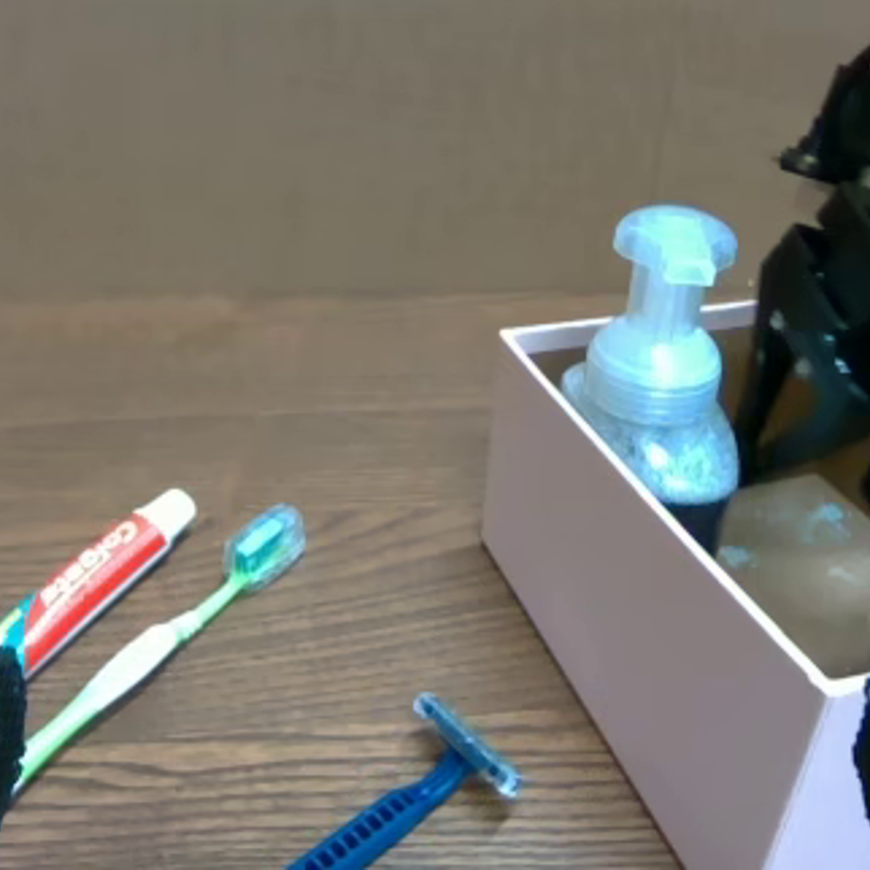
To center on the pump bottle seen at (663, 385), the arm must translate right.
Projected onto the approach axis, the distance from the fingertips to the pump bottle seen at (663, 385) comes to 0.18 meters.
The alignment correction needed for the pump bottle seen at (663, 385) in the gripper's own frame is 0.07 meters to the right and 0.05 meters down.
